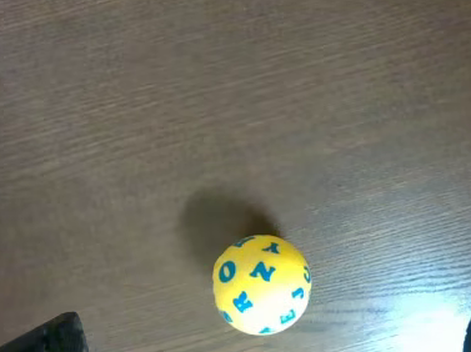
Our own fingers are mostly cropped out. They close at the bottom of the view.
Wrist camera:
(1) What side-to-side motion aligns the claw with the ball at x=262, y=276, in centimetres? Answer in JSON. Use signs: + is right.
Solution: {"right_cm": -1.1}
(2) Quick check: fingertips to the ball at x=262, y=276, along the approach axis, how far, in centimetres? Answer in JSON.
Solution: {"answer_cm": 12.9}
